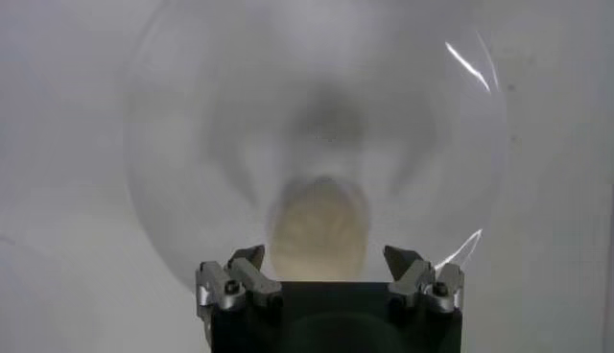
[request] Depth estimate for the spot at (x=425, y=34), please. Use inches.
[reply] 10.5 inches
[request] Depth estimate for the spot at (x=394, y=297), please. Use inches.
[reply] 5.8 inches
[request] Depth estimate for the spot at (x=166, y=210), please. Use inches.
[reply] 10.2 inches
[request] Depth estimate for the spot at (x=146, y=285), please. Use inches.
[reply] 10.3 inches
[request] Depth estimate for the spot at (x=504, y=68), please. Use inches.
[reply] 11.5 inches
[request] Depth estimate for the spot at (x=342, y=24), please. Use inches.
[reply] 10.4 inches
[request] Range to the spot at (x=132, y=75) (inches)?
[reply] 9.9 inches
